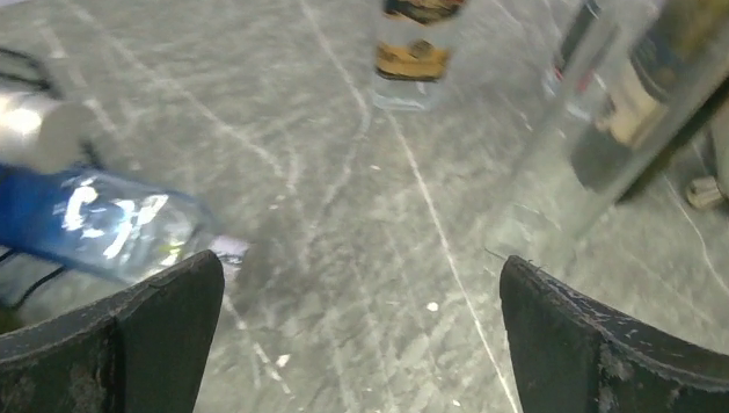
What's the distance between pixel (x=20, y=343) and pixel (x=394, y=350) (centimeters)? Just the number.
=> 28.5
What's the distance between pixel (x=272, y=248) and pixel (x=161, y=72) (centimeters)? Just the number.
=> 21.5
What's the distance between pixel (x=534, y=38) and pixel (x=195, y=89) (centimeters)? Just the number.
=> 36.9
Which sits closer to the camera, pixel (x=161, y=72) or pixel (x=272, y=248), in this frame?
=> pixel (x=272, y=248)
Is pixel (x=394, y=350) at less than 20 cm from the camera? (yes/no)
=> no
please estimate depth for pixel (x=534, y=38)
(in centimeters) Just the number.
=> 55.7
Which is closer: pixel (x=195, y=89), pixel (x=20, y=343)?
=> pixel (x=20, y=343)
